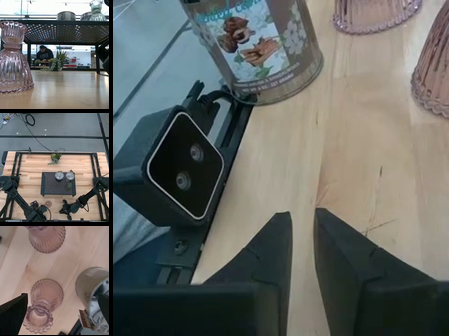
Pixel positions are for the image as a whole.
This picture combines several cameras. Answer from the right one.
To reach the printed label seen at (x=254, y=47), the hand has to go left.
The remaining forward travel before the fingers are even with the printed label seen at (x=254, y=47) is 11 cm.
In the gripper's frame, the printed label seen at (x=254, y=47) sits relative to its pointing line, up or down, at 6 cm up.
